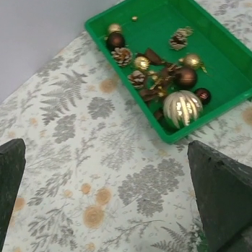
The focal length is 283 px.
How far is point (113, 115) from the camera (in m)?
0.617
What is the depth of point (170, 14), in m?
0.719
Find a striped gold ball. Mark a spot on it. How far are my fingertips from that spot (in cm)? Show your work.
Where the fingertips would meet: at (105, 144), depth ≈ 14.9 cm
Striped gold ball: at (183, 107), depth ≈ 51.4 cm
Forward = object depth − fingertip depth = 51.4 − 14.9 = 36.5 cm
Right of the fingertips ≈ 13.8 cm
Down from the fingertips ≈ -2.0 cm
Total distance = √(forward² + right² + down²) = √(36.5² + 13.8² + (-2.0)²) = 39.1 cm
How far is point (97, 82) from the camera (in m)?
0.669
